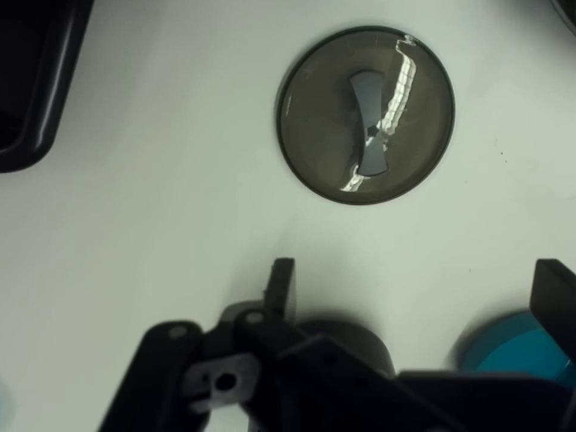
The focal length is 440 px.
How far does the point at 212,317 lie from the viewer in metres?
0.343

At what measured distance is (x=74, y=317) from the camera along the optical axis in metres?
0.334

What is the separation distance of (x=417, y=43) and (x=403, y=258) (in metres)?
0.154

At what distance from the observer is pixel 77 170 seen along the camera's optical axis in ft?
0.918

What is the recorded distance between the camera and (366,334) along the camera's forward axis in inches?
12.77

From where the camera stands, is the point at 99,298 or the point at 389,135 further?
the point at 99,298

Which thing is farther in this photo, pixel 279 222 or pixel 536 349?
pixel 536 349

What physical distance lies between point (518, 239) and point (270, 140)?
20.5cm

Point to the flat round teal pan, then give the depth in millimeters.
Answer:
[516, 347], 360 millimeters

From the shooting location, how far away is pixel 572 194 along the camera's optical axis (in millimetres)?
310

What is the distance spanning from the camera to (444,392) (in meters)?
0.088

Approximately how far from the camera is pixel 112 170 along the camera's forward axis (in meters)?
0.281

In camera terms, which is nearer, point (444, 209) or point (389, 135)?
point (389, 135)

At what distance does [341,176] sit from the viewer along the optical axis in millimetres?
290

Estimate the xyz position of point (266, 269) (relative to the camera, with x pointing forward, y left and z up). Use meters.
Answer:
(0.325, 0.015, -0.039)

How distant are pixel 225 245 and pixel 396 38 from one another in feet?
0.571

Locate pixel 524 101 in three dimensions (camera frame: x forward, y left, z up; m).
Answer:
(0.276, -0.154, 0.075)

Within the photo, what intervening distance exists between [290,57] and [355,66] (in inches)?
1.53
